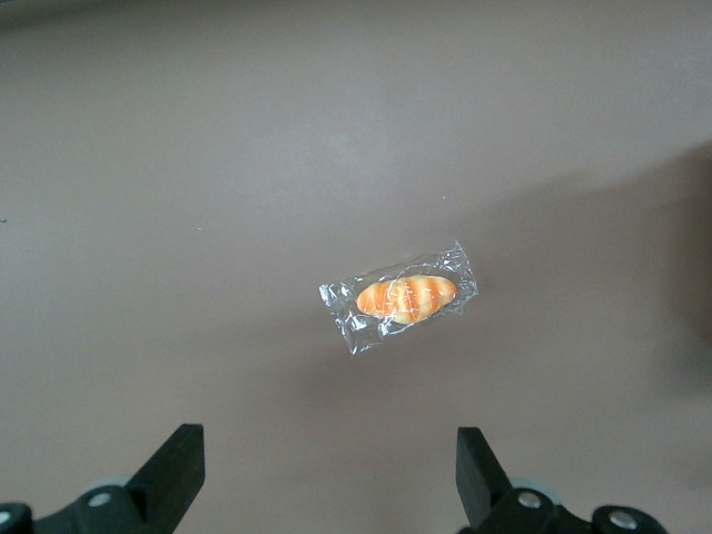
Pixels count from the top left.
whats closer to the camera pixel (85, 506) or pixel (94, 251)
pixel (85, 506)

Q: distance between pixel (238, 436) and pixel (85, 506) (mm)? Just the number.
575

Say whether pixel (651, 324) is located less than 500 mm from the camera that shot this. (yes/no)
No

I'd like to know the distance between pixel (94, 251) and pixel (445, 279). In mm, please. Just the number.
488

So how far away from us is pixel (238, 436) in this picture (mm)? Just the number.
634

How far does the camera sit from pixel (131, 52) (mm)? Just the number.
560

